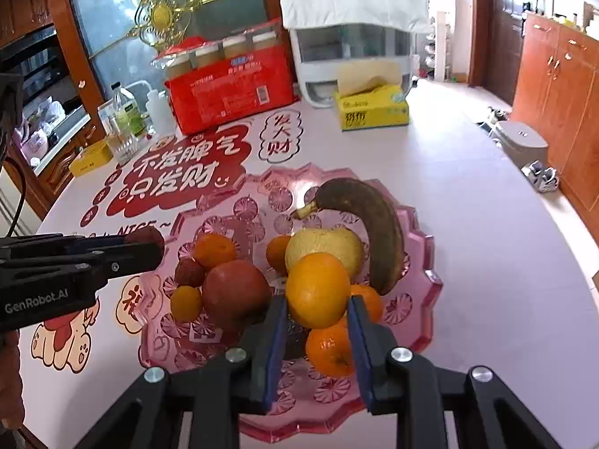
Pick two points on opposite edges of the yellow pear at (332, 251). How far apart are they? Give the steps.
Actual span ≈ 6.9 cm
Edge pixels: (287, 244), (364, 257)
Span in pixels = √((364 − 287)² + (257 − 244)²) = 78 px
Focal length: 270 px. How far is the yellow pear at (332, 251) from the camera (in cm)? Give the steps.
Distance = focal length × actual span ÷ span in pixels = 270 × 6.9 ÷ 78 = 23.9 cm
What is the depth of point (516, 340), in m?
0.206
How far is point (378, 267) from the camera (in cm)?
22.5
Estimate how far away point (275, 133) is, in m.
0.518
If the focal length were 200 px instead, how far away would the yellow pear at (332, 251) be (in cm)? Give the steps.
Distance = focal length × actual span ÷ span in pixels = 200 × 6.9 ÷ 78 = 17.7 cm
